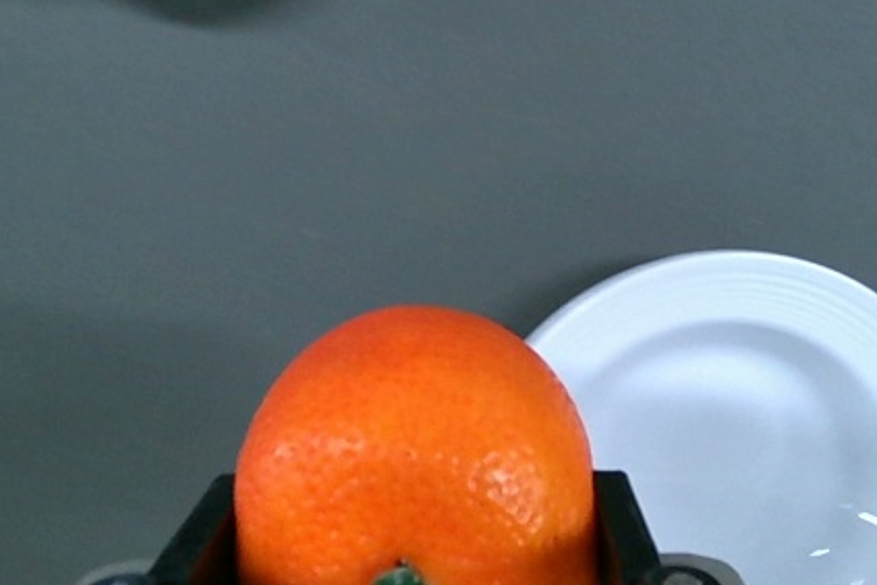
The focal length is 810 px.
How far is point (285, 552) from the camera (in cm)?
12.9
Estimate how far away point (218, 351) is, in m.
0.360
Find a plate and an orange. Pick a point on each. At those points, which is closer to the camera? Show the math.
Plate: at (784, 422), depth: about 36.5 cm
Orange: at (415, 474), depth: about 12.6 cm
Depths: 12.6 < 36.5
Answer: orange
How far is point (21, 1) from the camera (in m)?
0.336
